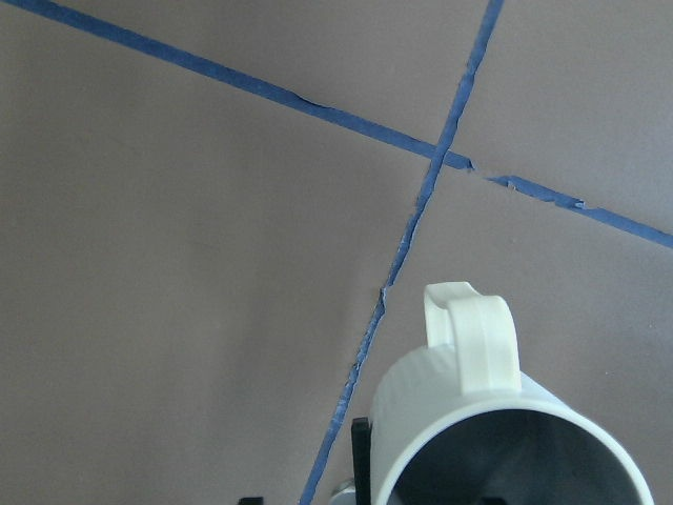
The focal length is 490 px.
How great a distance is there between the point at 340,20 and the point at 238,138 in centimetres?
10.2

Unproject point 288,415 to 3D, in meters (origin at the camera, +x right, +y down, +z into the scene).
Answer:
(-0.038, 0.125, 0.385)

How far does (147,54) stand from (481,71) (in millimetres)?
224

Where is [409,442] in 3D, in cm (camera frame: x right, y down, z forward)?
(2.4, 6.1, 15.8)

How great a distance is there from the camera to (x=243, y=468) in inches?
15.34

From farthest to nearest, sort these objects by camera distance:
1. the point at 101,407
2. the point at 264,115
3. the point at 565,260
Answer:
the point at 565,260 → the point at 101,407 → the point at 264,115

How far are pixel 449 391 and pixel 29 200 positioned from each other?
0.296 meters

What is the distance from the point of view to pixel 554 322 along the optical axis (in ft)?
1.313

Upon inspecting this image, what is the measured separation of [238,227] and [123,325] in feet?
0.355

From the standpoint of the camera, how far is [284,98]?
32.8cm

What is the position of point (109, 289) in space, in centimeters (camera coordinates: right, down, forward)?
(-15.9, 2.4, 34.2)

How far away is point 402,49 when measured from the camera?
0.332 metres

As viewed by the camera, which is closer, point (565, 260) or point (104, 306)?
point (104, 306)

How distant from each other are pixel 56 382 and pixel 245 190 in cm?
19.5

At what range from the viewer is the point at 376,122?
13.42 inches

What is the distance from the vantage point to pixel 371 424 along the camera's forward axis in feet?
0.673

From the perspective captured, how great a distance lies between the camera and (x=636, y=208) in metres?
0.387

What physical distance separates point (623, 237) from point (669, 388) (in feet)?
0.511

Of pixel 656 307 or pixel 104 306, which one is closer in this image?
pixel 104 306

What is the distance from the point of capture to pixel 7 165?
314mm

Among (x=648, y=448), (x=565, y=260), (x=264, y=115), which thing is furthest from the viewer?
(x=648, y=448)

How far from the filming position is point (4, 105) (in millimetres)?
305
